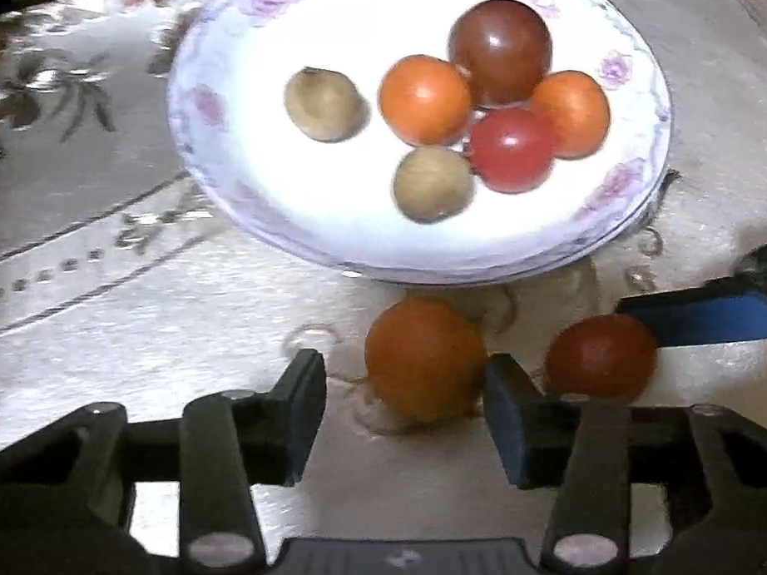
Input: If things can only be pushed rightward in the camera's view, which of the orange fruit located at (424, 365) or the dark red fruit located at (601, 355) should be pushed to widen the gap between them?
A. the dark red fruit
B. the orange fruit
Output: A.
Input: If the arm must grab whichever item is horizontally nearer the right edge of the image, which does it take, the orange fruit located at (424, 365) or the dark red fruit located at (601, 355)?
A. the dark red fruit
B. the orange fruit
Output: A.
